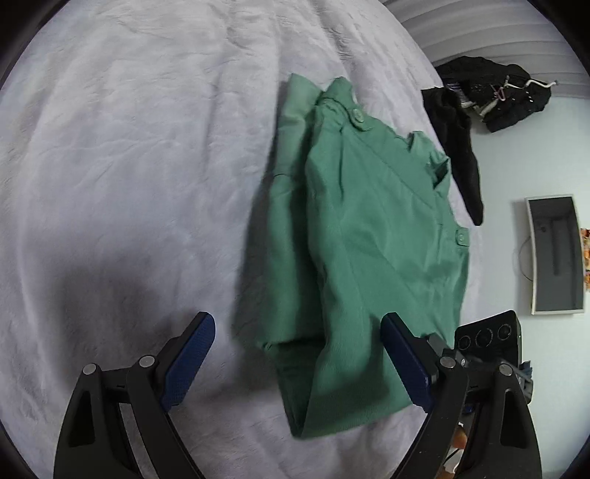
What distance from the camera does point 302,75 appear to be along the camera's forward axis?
161 millimetres

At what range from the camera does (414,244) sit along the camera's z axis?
0.829 feet

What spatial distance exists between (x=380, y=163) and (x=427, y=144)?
187 mm

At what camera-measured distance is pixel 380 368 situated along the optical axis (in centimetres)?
10.6

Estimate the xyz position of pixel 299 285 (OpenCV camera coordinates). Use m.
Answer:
(0.002, 0.020, 0.128)

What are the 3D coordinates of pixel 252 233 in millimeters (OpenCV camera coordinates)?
(-27, -11, 137)

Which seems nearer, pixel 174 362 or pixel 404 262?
pixel 174 362

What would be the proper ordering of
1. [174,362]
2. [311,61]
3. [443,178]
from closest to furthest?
1. [174,362]
2. [311,61]
3. [443,178]

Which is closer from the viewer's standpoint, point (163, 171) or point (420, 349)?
point (420, 349)

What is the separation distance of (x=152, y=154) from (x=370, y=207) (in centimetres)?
15.5

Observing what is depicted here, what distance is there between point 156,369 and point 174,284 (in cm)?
5.0

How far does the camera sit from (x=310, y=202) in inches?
5.15

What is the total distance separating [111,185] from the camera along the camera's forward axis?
0.08m

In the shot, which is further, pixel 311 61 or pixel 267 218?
pixel 311 61

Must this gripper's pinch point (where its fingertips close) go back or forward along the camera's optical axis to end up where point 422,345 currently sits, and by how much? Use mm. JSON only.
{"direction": "back", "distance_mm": 50}

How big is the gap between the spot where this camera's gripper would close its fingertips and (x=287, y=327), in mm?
15

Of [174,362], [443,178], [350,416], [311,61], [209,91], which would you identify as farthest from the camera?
[443,178]

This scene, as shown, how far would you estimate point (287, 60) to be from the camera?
15.1cm

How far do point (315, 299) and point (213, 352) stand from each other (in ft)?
0.22

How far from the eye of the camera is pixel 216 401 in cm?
11.0

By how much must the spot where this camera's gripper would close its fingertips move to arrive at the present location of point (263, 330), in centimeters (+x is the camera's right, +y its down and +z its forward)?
(-1.7, 0.7, -1.6)

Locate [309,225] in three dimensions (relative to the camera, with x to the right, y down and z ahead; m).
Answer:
(0.007, -0.014, 0.127)

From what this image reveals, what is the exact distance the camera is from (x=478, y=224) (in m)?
0.60

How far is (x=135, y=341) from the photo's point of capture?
0.297 ft

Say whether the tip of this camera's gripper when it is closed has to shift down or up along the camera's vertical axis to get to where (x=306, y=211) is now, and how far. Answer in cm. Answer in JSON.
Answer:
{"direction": "up", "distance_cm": 5.8}

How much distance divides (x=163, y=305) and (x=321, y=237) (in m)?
0.09
